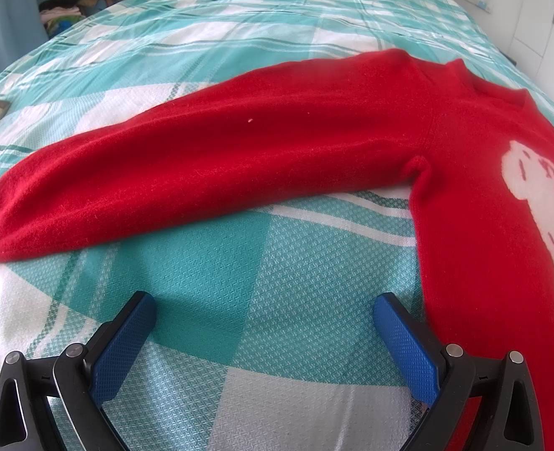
**Distance, point (164, 212) to the teal-and-white checked bedspread located at (267, 270)?**
2.1 in.

**What's the camera depth reading for the teal-and-white checked bedspread located at (267, 270)?**
3.8 in.

**Check whether the distance from the camera to point (392, 156) is below 2 in.**
Nope.

**Work out how far point (392, 156) is from point (221, 242).**
3.9 in.

**How far away does point (475, 115) sit from the point where this was shot?**
6.5 in.

**What is the depth value of point (370, 408)?**
2.8 in.

**Estimate the distance from the camera to point (164, 212).**
4.2 in.

